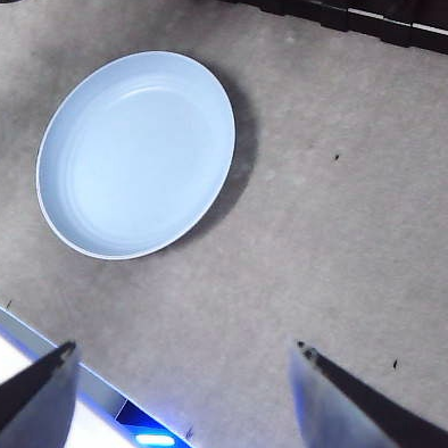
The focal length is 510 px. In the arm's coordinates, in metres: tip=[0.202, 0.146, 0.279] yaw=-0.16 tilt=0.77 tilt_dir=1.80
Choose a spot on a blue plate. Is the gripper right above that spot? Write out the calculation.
Blue plate: at (137, 152)
Spot straight below the gripper: (319, 405)
Error right in the image ≈ -0.150 m
Error up in the image ≈ 0.230 m
Image right, in the arm's axes = (cos(yaw), sin(yaw)) = (cos(-0.16), sin(-0.16)) = (0.987, -0.159)
Image up, in the arm's axes = (-sin(yaw), cos(yaw)) = (0.159, 0.987)
Move = error right × image right + error up × image up = -0.150 × (0.987, -0.159) + 0.230 × (0.159, 0.987) = (-0.111, 0.251) m
Goal = tip + move = (0.202, 0.146) + (-0.111, 0.251) = (0.091, 0.397) m
Distance to move = √((-0.111)² + 0.251²) = 0.274 m
Lined up (within 0.02 m)? 0.274 ≥ 0.02, so no
